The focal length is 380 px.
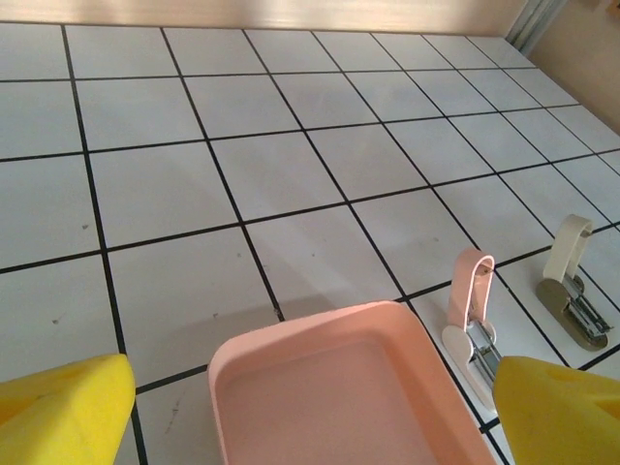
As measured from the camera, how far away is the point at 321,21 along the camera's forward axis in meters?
0.533

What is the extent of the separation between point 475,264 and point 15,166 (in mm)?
338

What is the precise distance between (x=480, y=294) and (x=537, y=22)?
2.160 feet

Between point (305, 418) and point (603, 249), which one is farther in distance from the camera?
point (603, 249)

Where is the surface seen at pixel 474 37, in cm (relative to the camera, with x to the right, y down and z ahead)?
(29.1, -34.6, 66.5)

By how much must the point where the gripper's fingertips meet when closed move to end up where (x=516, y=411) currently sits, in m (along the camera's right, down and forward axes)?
(0.045, 0.005, -0.009)

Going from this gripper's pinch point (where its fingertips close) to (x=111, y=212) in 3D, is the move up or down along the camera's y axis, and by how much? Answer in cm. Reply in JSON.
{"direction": "up", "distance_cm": 5.0}

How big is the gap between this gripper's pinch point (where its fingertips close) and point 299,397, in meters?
0.155

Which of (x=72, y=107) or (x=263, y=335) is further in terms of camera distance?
(x=72, y=107)

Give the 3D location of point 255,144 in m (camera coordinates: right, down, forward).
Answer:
(-0.050, -0.085, 0.362)

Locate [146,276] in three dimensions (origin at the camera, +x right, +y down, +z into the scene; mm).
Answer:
(-109, 28, 259)

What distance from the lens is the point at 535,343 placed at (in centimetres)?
30.2

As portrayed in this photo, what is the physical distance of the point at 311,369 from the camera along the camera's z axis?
0.245m

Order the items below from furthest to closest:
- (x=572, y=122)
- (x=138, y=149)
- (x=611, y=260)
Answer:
(x=572, y=122)
(x=611, y=260)
(x=138, y=149)

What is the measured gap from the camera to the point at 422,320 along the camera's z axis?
0.952 feet

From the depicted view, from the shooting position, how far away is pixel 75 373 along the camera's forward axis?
80 mm

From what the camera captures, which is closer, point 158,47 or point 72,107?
point 72,107

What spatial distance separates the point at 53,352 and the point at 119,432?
0.166 m

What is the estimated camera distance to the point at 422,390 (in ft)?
0.785

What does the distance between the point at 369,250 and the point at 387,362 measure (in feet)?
0.311

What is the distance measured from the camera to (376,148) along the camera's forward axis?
15.91 inches

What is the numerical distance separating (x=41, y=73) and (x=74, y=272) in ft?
0.737

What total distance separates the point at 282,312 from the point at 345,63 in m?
0.366

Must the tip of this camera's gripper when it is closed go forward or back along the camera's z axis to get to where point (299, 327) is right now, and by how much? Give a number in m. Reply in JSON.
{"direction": "forward", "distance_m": 0.129}

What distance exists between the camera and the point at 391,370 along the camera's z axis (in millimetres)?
258

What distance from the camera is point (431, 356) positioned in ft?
0.753

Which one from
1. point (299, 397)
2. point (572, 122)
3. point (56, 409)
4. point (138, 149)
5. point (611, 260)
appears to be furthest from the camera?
point (572, 122)
